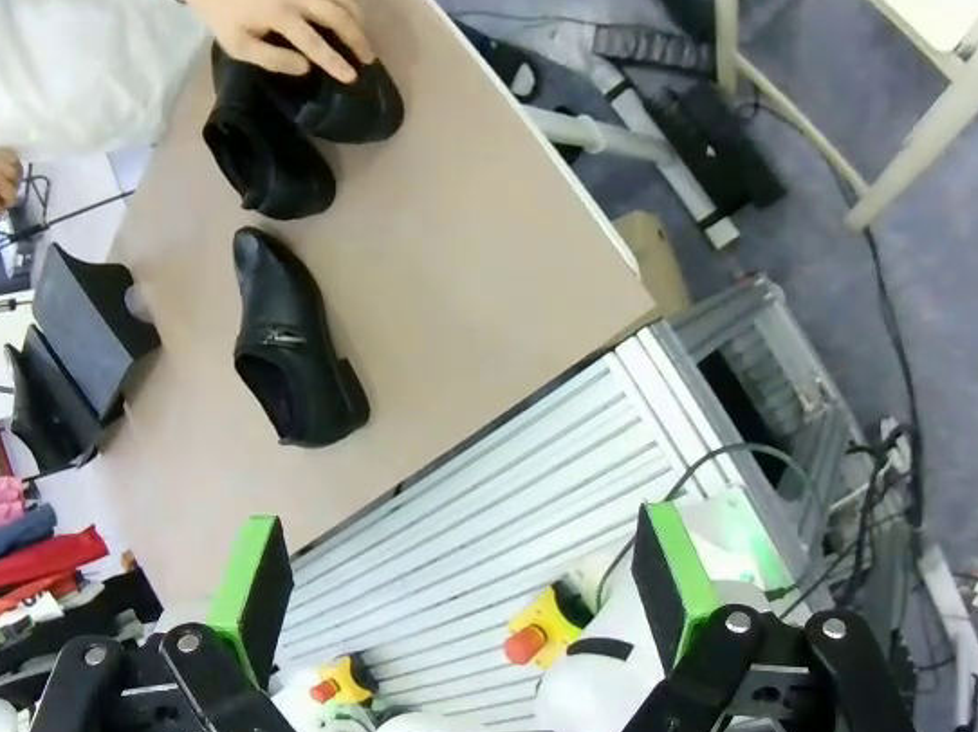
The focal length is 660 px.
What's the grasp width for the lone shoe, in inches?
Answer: 4.4 inches
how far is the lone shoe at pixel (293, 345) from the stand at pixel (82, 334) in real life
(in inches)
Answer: 20.8 inches
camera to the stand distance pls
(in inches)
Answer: 37.5 inches
